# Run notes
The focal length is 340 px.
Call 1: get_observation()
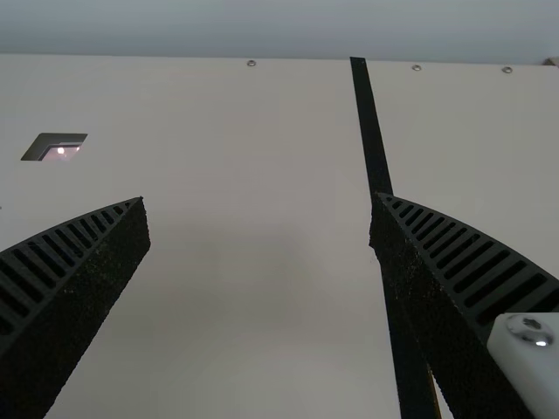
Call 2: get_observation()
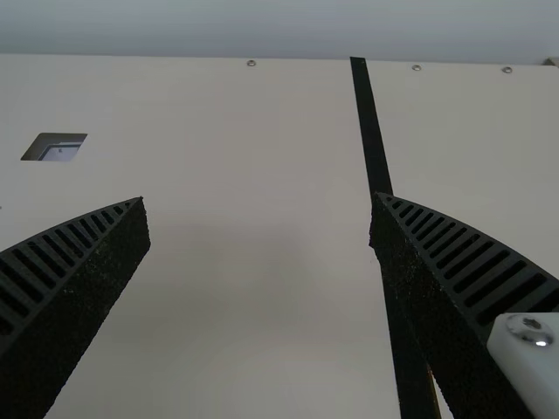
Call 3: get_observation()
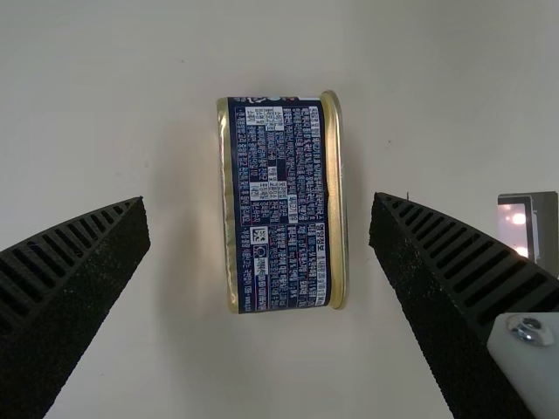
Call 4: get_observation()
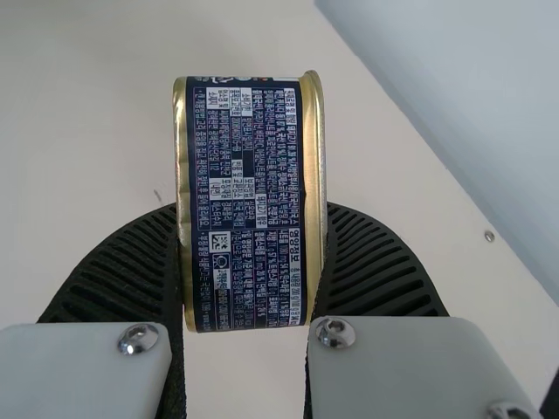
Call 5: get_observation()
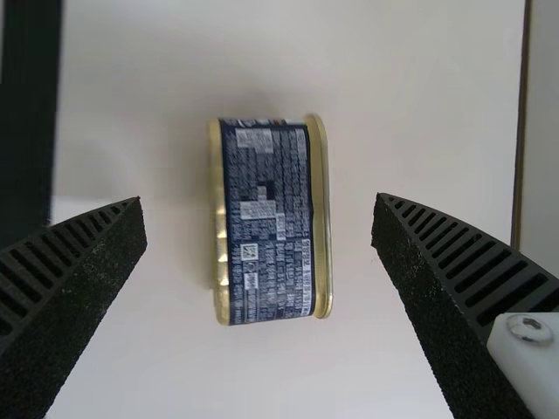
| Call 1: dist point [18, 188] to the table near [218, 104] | 25.2 centimetres. |
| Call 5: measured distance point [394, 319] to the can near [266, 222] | 14.0 centimetres. |
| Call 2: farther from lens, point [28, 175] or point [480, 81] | Point [480, 81]. |
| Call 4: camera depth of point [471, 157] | 45.4 centimetres. |
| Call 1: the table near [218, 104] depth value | 46.4 centimetres. |
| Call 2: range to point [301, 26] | 55.5 centimetres. |
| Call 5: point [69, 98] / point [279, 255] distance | 12.6 centimetres. |
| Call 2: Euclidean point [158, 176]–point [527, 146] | 43.6 centimetres. |
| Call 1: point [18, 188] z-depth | 37.2 centimetres. |
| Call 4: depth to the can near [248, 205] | 10.3 centimetres. |
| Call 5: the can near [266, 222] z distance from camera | 14.0 centimetres. |
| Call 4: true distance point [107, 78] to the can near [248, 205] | 28.7 centimetres. |
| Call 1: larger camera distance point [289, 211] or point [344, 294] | Point [289, 211]. |
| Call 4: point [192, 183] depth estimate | 10.1 centimetres. |
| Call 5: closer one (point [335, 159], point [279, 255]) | Point [279, 255]. |
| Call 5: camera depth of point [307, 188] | 14.4 centimetres. |
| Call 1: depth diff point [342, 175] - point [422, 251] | 28.9 centimetres. |
